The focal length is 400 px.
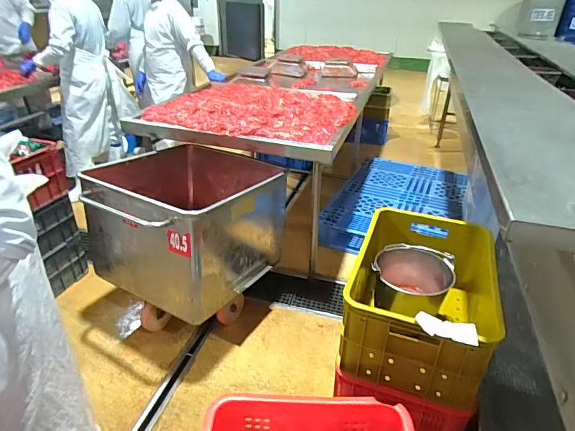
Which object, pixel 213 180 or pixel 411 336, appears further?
pixel 213 180

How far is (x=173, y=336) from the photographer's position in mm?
1705

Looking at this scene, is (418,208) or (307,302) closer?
(307,302)

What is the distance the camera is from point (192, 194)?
2.044 metres

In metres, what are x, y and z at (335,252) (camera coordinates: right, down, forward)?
(0.286, 0.220, 2.383)

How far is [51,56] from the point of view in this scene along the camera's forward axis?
2174 mm

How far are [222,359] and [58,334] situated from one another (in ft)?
2.880

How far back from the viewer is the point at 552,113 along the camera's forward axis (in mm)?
1001

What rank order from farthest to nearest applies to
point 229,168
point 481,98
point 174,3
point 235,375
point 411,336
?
1. point 174,3
2. point 229,168
3. point 235,375
4. point 481,98
5. point 411,336

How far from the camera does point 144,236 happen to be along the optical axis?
1447 mm

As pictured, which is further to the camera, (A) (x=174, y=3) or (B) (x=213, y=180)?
(A) (x=174, y=3)

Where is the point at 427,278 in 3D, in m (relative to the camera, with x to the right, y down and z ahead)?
(0.414, 0.186, 1.179)

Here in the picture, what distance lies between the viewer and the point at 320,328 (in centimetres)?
181.7

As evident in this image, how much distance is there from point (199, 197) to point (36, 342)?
128.0 centimetres

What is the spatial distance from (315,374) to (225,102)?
1.288 metres

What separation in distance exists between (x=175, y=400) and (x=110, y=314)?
606 mm

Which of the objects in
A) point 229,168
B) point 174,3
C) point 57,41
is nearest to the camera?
point 229,168

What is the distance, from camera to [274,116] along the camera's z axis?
5.978ft

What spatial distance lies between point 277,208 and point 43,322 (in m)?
1.131

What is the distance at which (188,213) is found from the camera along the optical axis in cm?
131.4

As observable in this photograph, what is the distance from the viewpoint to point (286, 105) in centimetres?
189.9

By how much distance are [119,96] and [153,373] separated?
1.701m

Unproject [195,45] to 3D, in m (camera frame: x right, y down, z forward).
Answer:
(-0.569, -1.054, 2.476)
